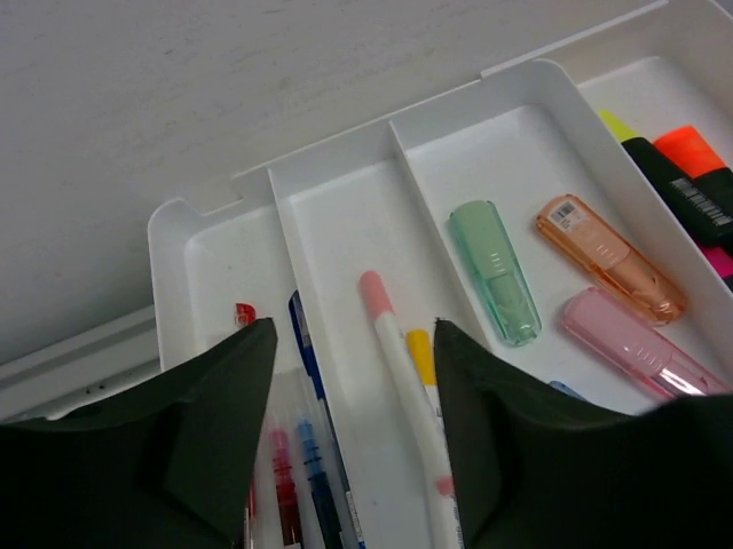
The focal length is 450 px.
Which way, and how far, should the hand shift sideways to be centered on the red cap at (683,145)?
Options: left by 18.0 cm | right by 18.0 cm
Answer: right by 18.0 cm
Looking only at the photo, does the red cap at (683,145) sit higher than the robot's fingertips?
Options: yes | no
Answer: yes
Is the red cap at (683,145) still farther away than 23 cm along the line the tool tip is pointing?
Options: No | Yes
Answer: No
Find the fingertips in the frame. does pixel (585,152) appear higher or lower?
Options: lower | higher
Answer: higher
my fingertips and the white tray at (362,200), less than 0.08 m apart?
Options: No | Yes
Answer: No
